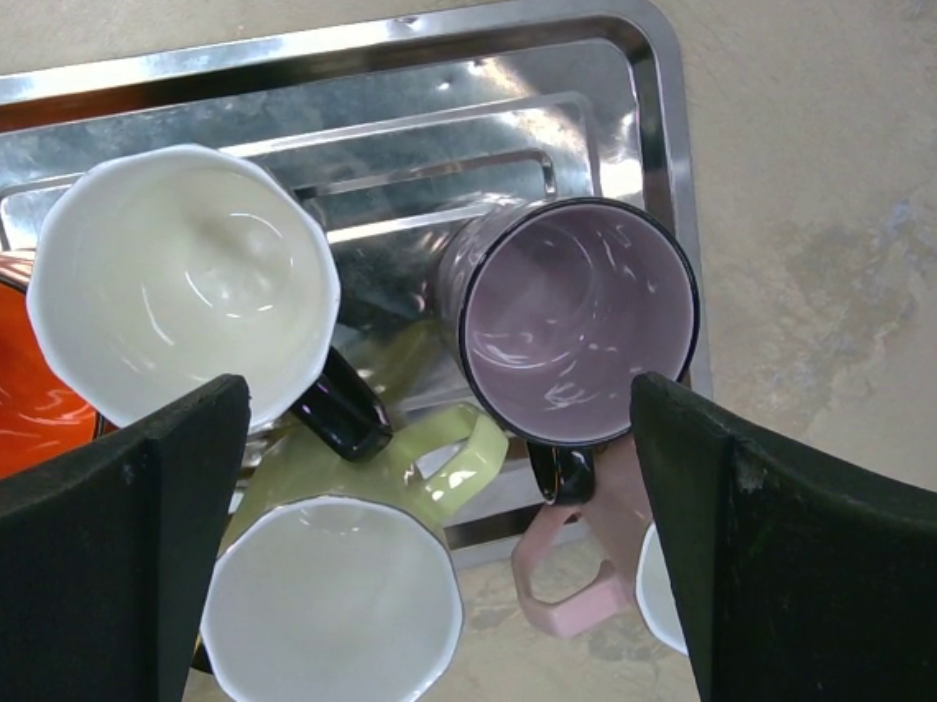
1. Cropping slivers off the image's lower edge, which object is lost sooner, the smoky purple mug near 569,298 or the pink handle near 605,595?
the pink handle
2. Which way should the gripper move sideways to bump into the smoky purple mug near 569,298, right or left, from the camera's view?
right
